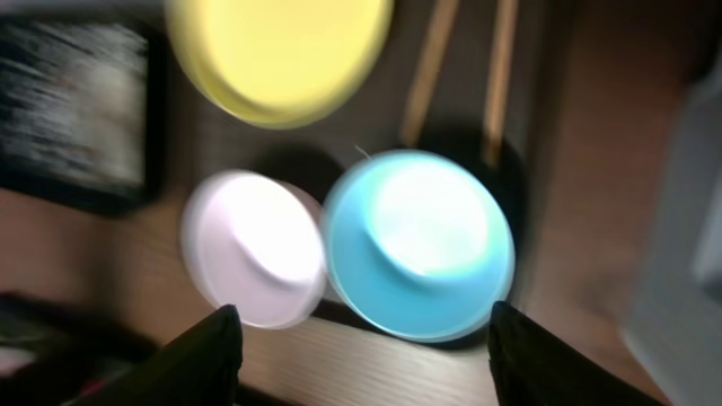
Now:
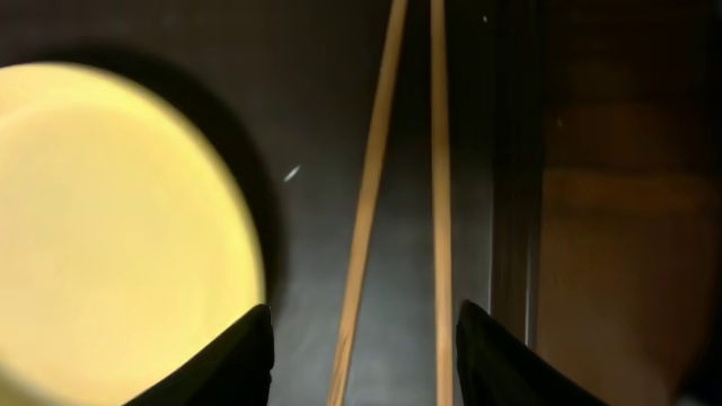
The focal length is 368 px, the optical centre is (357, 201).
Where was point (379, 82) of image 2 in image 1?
out of view
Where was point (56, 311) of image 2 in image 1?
[258, 32]
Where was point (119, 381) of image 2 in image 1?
[286, 79]
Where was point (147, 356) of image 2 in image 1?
[306, 61]
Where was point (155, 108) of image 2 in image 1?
out of view
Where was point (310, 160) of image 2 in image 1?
out of view
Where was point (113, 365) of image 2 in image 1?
[284, 68]
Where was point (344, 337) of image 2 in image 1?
[435, 43]
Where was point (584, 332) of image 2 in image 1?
[613, 44]
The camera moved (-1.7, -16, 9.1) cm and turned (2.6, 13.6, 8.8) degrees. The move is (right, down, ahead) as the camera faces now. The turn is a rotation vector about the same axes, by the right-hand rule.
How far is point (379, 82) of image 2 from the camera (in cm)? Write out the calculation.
Same point in image 1: out of view, so can't triangulate
Depth ~ 15.2 cm
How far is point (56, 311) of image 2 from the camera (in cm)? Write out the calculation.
Same point in image 1: (258, 32)
Lens distortion: small
Without the rotation = (258, 32) rotated by (-2.6, -13.6, -8.8) degrees = (132, 60)
Shift in y = 60 - 311 = -251 px
Pixels from centre = 60 - 201 = -141 px
Depth = (focal length * move down - pixels from centre * move ahead) / shift = (368 * (-16) - (-141) * 9.1) / (-251) = (-5888 - (-1283.1)) / (-251) = -4604.9 / (-251) = 18.3 cm
